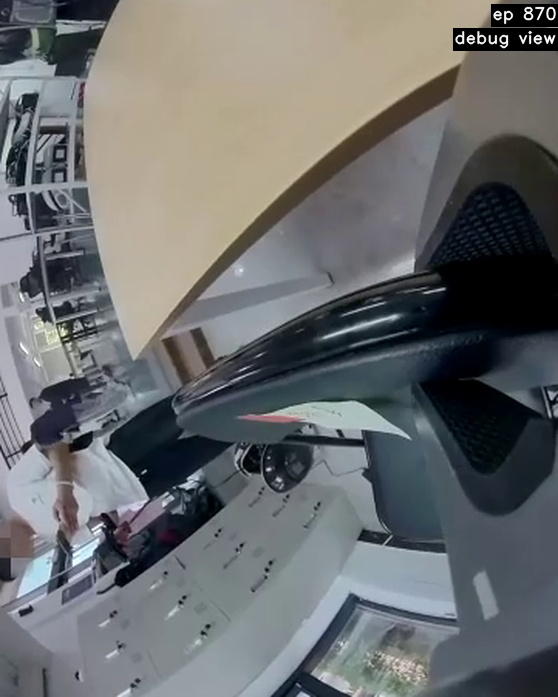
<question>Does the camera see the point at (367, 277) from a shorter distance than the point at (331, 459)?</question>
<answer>Yes.</answer>
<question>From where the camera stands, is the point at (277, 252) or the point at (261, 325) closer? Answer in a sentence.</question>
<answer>Depth-wise, of the point at (277, 252) and the point at (261, 325), the nearer is the point at (277, 252).</answer>
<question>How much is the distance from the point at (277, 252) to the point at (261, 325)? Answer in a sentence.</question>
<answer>Measured point to point, the point at (277, 252) and the point at (261, 325) are 0.41 m apart.</answer>
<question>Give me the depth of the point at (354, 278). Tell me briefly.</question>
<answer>The point at (354, 278) sits 0.86 m from the camera.</answer>
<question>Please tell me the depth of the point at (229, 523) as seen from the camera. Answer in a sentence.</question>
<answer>The range from the camera to the point at (229, 523) is 1.49 m.</answer>
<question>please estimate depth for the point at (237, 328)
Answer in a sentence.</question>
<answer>In camera coordinates, the point at (237, 328) has a depth of 1.43 m.</answer>
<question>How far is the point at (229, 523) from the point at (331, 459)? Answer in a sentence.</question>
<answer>Taking depth into account, the point at (229, 523) and the point at (331, 459) are 0.91 m apart.</answer>
